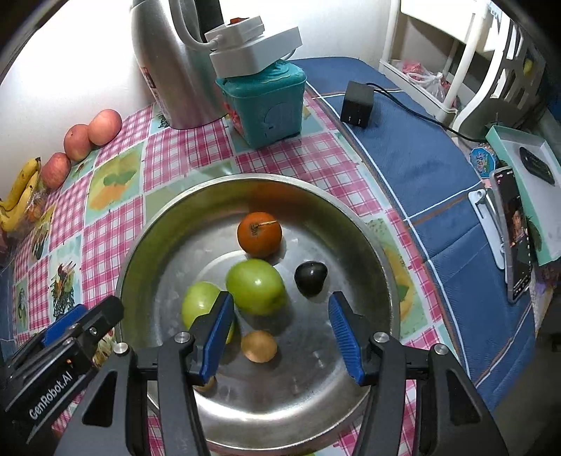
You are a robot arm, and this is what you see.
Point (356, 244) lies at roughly 161 millimetres from the camera.
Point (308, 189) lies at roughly 170 millimetres from the camera.
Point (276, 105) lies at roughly 182 millimetres from the camera.
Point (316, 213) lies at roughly 176 millimetres from the camera.
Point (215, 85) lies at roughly 217 millimetres from the camera.
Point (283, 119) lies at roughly 204 millimetres from the camera.
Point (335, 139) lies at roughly 233 millimetres from the camera.
